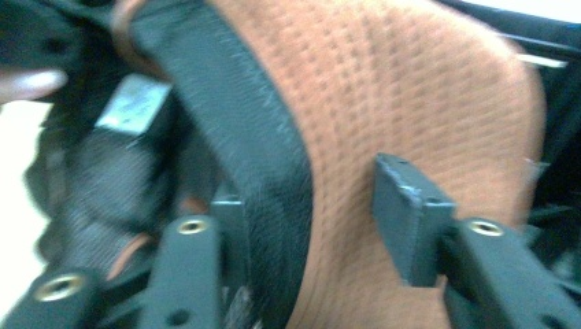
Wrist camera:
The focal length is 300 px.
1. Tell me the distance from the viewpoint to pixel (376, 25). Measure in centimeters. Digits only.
9.9
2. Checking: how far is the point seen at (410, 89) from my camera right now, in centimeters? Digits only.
11.1
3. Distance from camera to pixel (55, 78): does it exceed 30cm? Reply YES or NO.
NO
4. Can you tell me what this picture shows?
It is a blurry close-up of dark gripper jaws in front of a tan textured item with a dark band along it.
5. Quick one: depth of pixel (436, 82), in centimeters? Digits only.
11.3
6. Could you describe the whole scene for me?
Two dark gripper jaws with round metal fasteners reach in from the bottom of a blurry view. Behind them is a large tan, textured item with a dark band, and a dark grey item with a pale shiny patch lies to its left. A bright, washed-out area shows at the left edge.
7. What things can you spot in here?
A tan textured item with a dark band, dark gripper jaws, and a dark grey item with a pale shiny patch.
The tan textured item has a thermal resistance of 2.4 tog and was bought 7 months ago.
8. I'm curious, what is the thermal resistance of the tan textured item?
Its thermal resistance is 2.4 tog.
